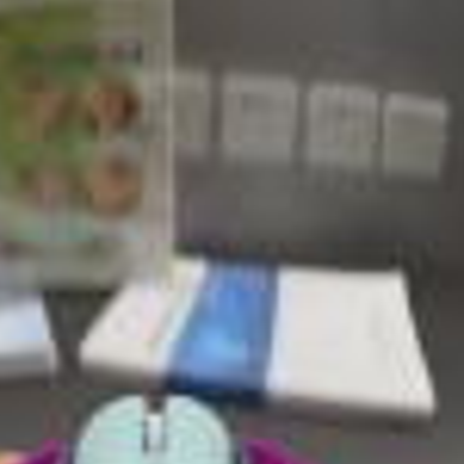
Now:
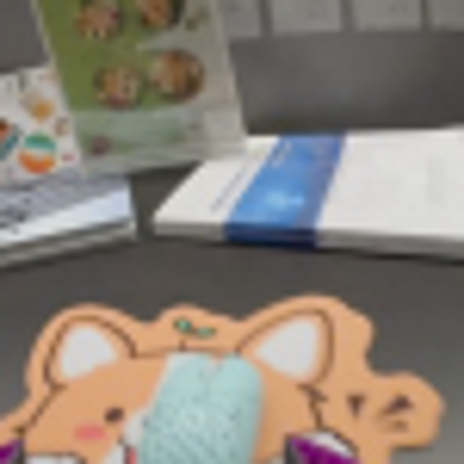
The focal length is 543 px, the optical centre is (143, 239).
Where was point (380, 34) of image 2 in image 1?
[328, 170]
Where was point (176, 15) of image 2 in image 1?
[126, 119]
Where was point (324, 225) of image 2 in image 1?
[274, 383]
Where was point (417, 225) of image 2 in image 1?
[371, 390]
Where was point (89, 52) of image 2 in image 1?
[22, 142]
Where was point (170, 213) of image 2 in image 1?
[99, 349]
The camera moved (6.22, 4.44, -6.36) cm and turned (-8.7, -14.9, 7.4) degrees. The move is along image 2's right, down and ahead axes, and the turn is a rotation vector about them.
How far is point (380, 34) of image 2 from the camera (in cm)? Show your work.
Match in image 1: (328, 170)
Lens distortion: too large to triangulate
Depth by eye ≈ 59.1 cm
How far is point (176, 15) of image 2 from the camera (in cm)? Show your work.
Match in image 1: (126, 119)
Lens distortion: too large to triangulate
Depth by eye ≈ 56.7 cm
